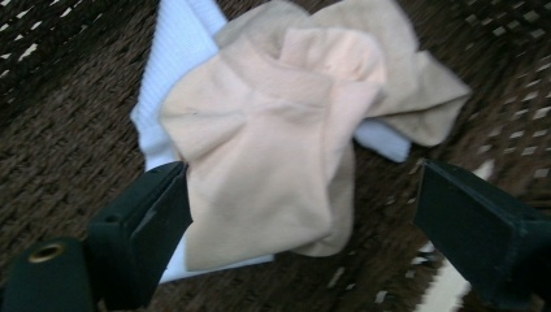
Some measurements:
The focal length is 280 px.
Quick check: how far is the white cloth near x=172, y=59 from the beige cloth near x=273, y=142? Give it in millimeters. Approximately 78 mm
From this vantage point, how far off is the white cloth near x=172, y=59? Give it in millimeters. Approximately 167 mm
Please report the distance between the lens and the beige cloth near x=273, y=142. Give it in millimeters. Approximately 161 mm
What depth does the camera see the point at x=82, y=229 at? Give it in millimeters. Approximately 172 mm
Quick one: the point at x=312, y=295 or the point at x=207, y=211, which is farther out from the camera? The point at x=312, y=295
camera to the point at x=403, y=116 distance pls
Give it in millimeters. Approximately 185 mm
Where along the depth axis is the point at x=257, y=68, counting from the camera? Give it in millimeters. Approximately 171 mm
